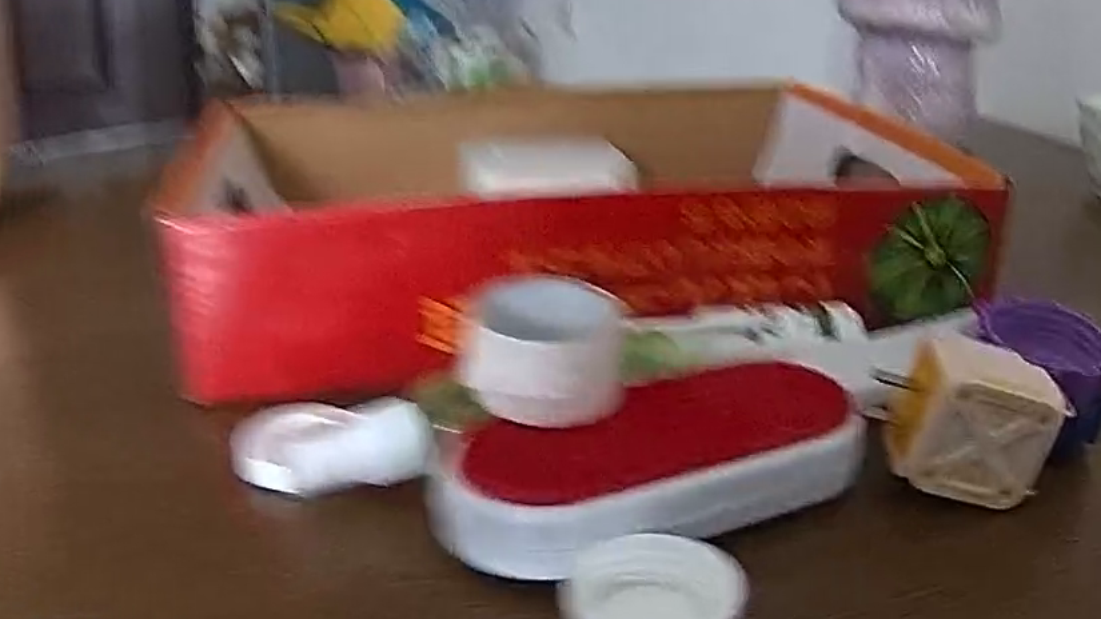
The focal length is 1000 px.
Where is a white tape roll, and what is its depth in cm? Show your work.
Location: (547, 350)
Endpoints: (458, 342), (621, 359)
Span in pixels = sqrt((621 - 458)^2 + (359 - 342)^2) = 164 px
Actual span: about 4.5 cm
Distance = focal length * actual span / span in pixels = 1000 * 4.5 / 164 = 27.4 cm
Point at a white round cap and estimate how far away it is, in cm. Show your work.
Location: (653, 600)
Endpoints: (559, 609), (745, 609)
Span in pixels = 745 - 559 = 186 px
Actual span: about 4.4 cm
Distance = focal length * actual span / span in pixels = 1000 * 4.4 / 186 = 23.7 cm
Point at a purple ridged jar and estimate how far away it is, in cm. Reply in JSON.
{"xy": [1049, 350], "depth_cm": 29.8}
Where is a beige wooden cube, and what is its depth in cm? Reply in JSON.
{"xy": [974, 420], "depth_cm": 26.4}
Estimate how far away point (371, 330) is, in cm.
34.6
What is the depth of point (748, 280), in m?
0.359
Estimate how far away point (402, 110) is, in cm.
52.9
